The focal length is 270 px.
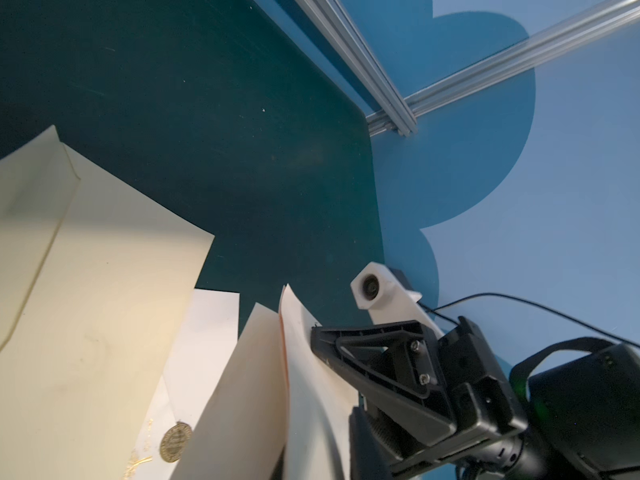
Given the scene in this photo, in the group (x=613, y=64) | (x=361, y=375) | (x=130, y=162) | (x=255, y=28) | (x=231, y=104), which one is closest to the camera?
(x=361, y=375)

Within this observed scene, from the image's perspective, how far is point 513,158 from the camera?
501 millimetres

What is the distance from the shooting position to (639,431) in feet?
0.378

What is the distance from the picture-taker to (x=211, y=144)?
273 mm

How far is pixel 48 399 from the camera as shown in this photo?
6.02 inches

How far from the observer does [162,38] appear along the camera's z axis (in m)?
0.252

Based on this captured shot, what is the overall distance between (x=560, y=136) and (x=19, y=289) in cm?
69.1

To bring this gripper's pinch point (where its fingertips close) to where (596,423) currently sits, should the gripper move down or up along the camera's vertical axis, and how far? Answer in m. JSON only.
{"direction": "down", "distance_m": 0.032}

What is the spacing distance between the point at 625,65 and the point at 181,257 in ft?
2.247

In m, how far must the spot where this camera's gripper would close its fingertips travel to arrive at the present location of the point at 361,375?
0.046

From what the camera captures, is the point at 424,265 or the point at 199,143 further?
the point at 424,265

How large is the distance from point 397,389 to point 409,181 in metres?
0.538

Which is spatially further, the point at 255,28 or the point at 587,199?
the point at 587,199

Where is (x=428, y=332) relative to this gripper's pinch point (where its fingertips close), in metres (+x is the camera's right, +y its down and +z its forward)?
(0.068, 0.000, 0.080)

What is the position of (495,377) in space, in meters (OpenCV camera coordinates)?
(0.095, 0.070, 0.137)

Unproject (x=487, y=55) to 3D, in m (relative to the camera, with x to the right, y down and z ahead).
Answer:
(0.309, -0.317, 0.506)

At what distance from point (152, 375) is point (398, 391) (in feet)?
0.579

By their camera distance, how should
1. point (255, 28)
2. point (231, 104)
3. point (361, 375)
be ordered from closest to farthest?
point (361, 375)
point (231, 104)
point (255, 28)

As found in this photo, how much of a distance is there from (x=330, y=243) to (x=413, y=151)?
329mm

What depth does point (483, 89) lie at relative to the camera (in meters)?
0.536

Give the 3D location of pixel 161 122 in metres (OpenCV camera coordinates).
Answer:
(-0.133, -0.091, 0.238)

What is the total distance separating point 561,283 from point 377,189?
0.394 metres

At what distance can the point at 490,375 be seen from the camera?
13.6 cm

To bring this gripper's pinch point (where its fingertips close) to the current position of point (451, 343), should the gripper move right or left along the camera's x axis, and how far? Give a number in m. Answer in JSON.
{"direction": "right", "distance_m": 0.080}

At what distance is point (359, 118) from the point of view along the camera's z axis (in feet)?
1.949

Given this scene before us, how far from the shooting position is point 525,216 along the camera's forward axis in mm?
486

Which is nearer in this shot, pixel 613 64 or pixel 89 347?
pixel 89 347
